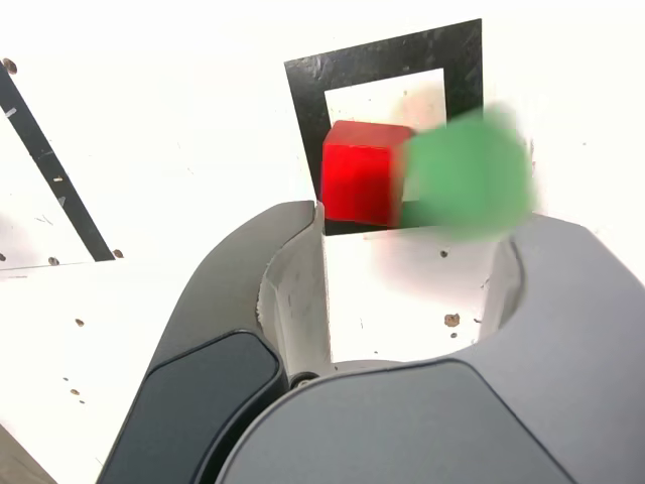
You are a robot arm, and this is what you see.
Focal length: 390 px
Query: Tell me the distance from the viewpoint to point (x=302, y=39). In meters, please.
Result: Its depth is about 0.198 meters.
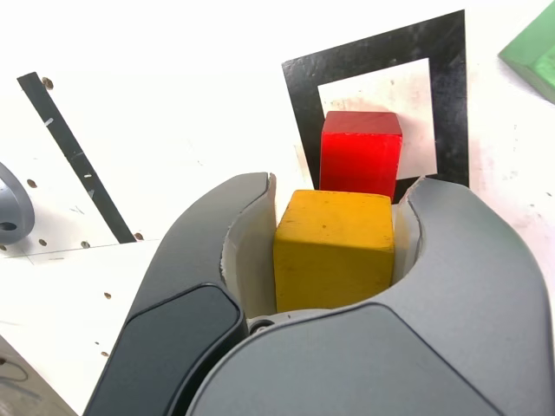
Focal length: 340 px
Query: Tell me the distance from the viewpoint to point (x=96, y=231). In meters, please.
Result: Its depth is about 0.308 meters.
